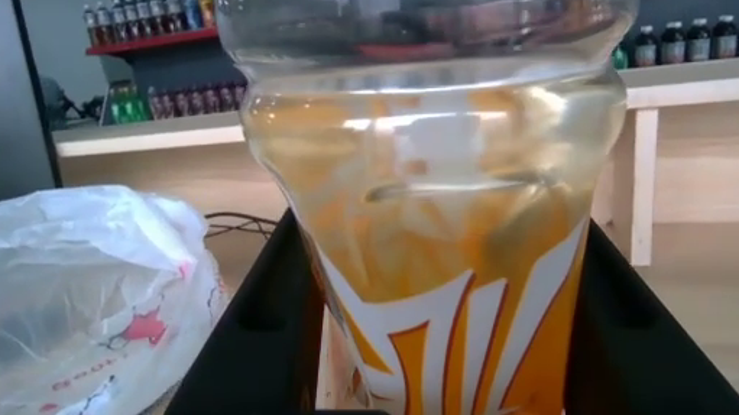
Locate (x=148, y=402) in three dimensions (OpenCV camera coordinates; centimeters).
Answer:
(-16.9, 15.0, 37.2)

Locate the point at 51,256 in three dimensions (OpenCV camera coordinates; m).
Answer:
(-0.322, 0.050, 0.498)

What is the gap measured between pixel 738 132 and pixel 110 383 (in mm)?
622

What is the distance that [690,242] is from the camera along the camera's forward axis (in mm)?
478

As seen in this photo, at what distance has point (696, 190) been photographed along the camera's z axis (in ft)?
1.671

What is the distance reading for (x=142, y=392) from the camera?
14.48 inches

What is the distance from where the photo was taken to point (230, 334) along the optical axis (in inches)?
3.18

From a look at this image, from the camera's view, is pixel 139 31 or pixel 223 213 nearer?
pixel 223 213

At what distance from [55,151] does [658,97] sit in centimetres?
70.7

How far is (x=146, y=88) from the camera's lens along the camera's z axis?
2.391 m

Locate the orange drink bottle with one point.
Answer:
[440, 221]

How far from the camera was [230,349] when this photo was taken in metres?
0.078

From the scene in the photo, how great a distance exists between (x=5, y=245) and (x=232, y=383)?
50.9cm

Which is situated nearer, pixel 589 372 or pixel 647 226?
pixel 589 372

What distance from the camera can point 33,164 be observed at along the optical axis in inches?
25.11

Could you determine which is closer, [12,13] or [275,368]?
[275,368]

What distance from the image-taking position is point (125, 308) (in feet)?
1.749

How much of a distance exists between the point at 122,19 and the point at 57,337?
203.9 centimetres
